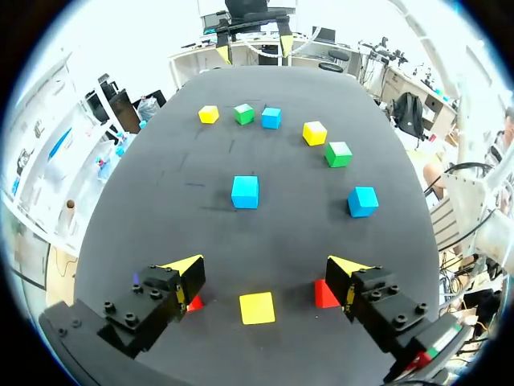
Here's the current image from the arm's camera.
> Which way, left or right, should you tell someone standing in front of the camera and facing it to turn so the green cube seen at <338, 154> is straight ahead?
left
> After the wrist spins the camera half a turn around its viewing axis, where would the green cube seen at <338, 154> be relative to the blue cube seen at <245, 186>: left or right?
left
